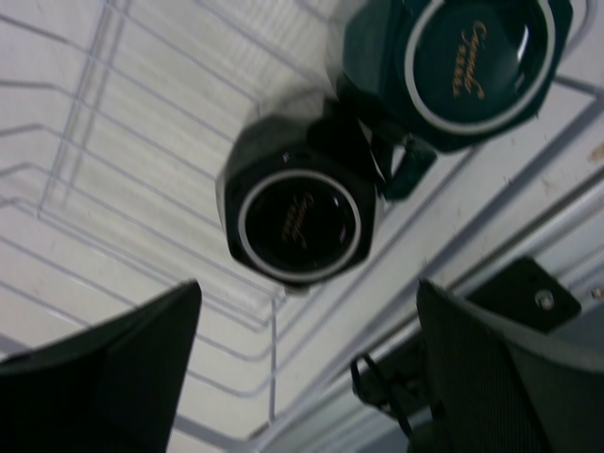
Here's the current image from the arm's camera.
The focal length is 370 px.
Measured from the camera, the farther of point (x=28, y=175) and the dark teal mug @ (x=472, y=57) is point (x=28, y=175).
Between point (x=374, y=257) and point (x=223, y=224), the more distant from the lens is point (x=374, y=257).
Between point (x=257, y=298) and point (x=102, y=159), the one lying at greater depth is point (x=257, y=298).
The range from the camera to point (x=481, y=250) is 29 cm.
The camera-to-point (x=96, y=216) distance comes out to 30 cm.
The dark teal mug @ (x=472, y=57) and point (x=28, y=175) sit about 32 cm from each other.
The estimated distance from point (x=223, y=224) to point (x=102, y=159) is 18 cm.
